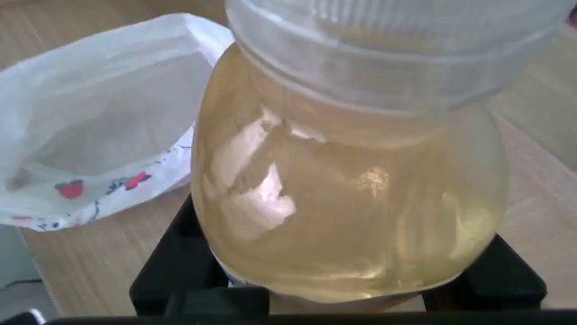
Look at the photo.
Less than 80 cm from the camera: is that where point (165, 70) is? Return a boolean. True
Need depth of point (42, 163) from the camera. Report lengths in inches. About 14.3 in.
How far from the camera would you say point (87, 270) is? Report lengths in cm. 32.1 cm.
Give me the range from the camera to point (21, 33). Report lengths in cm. The camera is 47.8 cm from point (21, 33).
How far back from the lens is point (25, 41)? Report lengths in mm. It's roughly 472 mm from the lens.
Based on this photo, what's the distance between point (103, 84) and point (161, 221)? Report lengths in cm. Roughly 19.6 cm.
